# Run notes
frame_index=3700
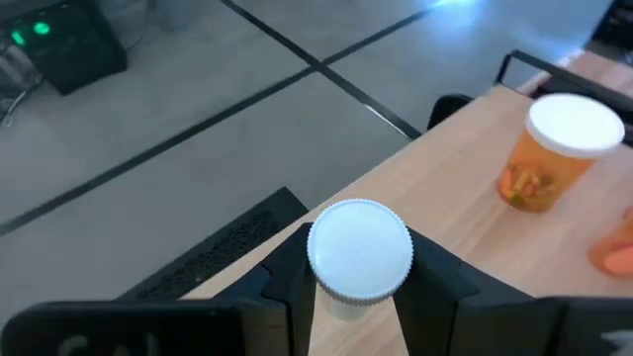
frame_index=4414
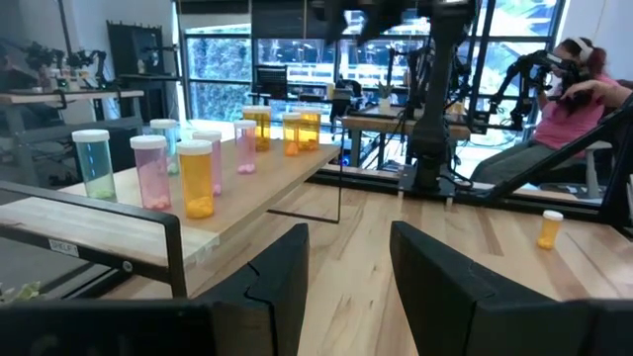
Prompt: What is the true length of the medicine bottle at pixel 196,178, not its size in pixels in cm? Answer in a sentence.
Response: I make the medicine bottle at pixel 196,178 about 6.4 cm.

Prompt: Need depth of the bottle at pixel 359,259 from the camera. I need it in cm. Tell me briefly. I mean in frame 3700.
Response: Roughly 6.9 cm from the viewpoint.

